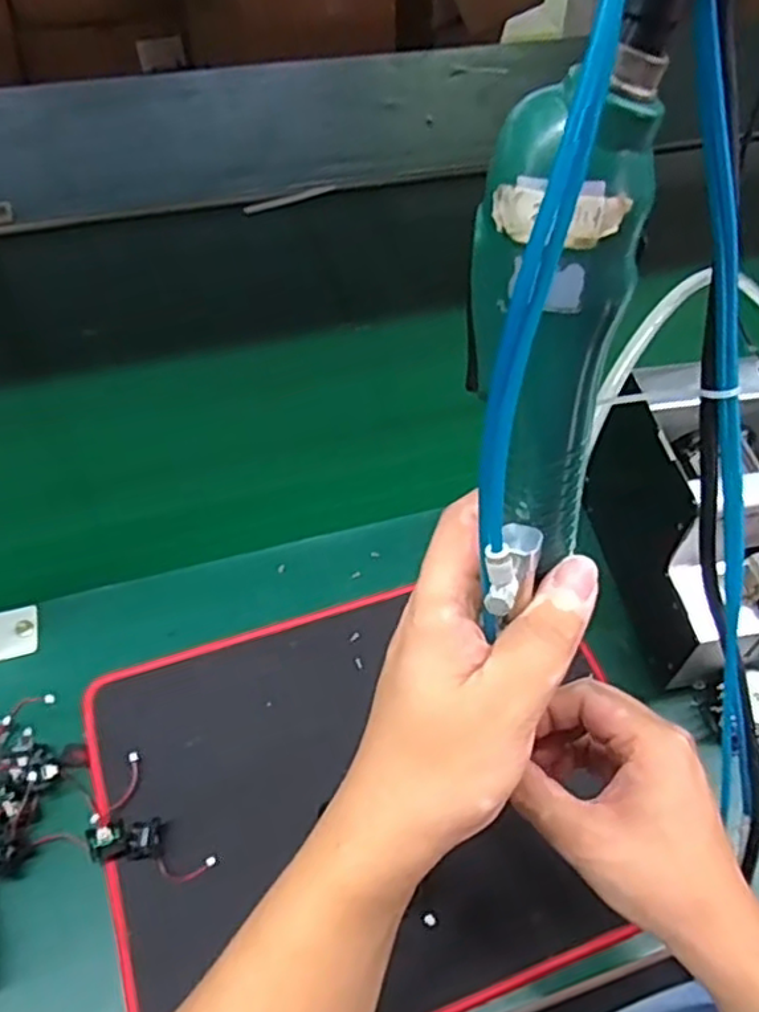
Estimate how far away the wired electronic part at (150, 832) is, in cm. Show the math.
Edges: (127, 754), (214, 868)
True size ≈ 8.8 cm
Size in pixels = sqrt((214 - 127)^2 + (868 - 754)^2) = 143 px
Focal length ≈ 770 px
Depth = focal length * true size / size in pixels = 770 * 8.8 / 143 = 47.4 cm
